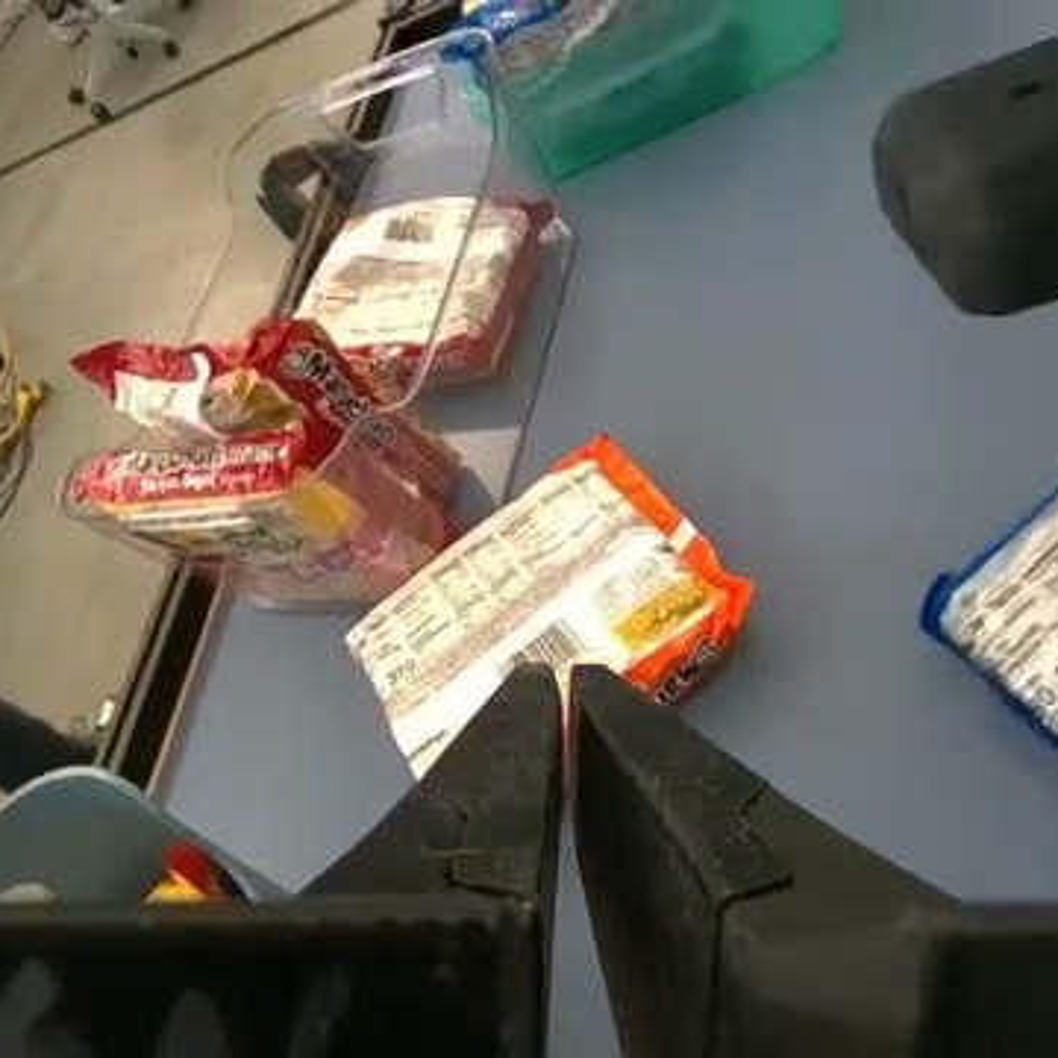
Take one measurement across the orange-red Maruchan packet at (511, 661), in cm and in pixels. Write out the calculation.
Real span ≈ 12.6 cm
Edges: (403, 745), (692, 523)
Span in the image = √((692 - 403)² + (745 - 523)²) = 364 px
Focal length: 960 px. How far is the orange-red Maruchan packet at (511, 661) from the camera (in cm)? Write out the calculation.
Depth = focal length · real span / span in the image = 960 · 12.6 / 364 = 33.2 cm
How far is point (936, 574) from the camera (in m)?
0.30
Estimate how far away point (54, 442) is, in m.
2.55
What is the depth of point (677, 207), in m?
0.46
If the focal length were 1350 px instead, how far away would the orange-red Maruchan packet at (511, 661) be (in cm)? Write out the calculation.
Depth = focal length · real span / span in the image = 1350 · 12.6 / 364 = 46.7 cm
